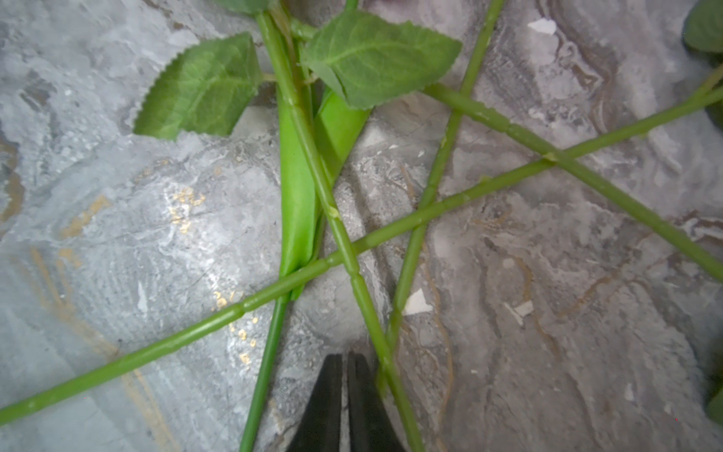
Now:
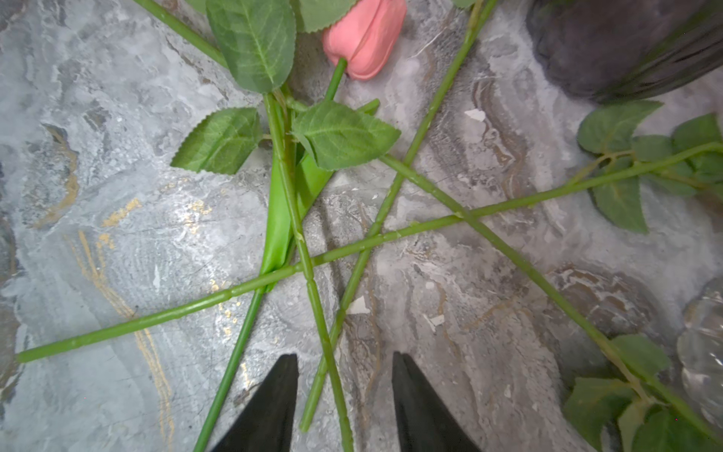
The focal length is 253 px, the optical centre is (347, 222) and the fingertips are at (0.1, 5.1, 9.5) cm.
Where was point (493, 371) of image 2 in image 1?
[607, 368]
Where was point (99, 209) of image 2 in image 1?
[54, 216]
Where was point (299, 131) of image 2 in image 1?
[315, 60]
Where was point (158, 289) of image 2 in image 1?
[146, 314]
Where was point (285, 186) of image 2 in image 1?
[303, 143]
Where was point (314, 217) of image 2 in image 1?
[343, 191]
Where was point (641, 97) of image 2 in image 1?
out of view
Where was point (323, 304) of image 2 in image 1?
[369, 306]
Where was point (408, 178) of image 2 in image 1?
[471, 116]
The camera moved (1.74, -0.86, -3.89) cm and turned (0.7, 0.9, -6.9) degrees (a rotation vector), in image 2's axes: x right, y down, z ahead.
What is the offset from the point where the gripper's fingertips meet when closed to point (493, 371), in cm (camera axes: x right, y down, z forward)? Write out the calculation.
Match in image 1: (607, 368)
Lens distortion: small
Corrected for the turn = (607, 368) rotated by (-0.7, -0.9, 6.9) degrees = (582, 400)
Shift in x = 582 - 493 = 89 px
Pixels from centre = 582 - 347 = 235 px
Depth = (focal length * move right - pixels from centre * move ahead) / shift = (253 * 1.74 - 235 * (-3.89)) / 89 = (440.22 - (-914.15)) / 89 = 1354.37 / 89 = 15.2 cm
Right of the camera ~ 8.9 cm
Down from the camera ~ 8.4 cm
From the fingertips = (right, down, depth) - fingertips = (8.9, 8.4, 15.2) - (0.1, 5.1, 9.5) = (8.8, 3.3, 5.7) cm
Is that point where the fingertips would close? no
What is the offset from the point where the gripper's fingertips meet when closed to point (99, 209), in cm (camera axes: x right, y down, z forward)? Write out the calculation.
Match in image 1: (54, 216)
Lens distortion: small
Corrected for the turn = (54, 216) rotated by (-0.7, -0.9, 6.9) degrees = (48, 183)
Shift in x = 48 - 99 = -51 px
Pixels from centre = 48 - 347 = -299 px
Depth = (focal length * move right - pixels from centre * move ahead) / shift = (253 * 1.74 - (-299) * (-3.89)) / (-51) = (440.22 - 1163.11) / (-51) = -722.89 / (-51) = 14.2 cm
Right of the camera = (x - centre x) * depth / focal length = (99 - 347) * 14.2 / 253 = -13.9 cm
Down from the camera = (y - centre y) * depth / focal length = (209 - 222) * 14.2 / 253 = -0.7 cm
From the fingertips = (right, down, depth) - fingertips = (-13.9, -0.7, 14.2) - (0.1, 5.1, 9.5) = (-14.0, -5.8, 4.7) cm
Is that point where the fingertips would close? no
